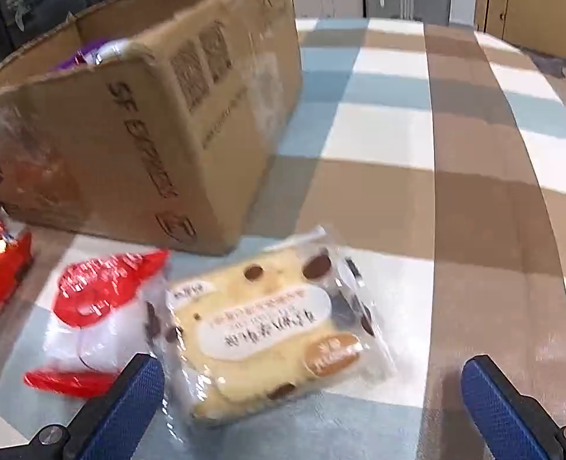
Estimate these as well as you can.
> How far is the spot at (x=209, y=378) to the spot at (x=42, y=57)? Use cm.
27.6 cm
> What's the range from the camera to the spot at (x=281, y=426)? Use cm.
10.8 cm
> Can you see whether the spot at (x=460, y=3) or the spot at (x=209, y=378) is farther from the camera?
The spot at (x=460, y=3)
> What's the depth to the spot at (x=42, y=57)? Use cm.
21.6 cm
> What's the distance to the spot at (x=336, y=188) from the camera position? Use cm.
18.3 cm
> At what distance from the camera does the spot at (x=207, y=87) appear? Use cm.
12.5 cm
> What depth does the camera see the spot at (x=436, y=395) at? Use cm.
10.6 cm
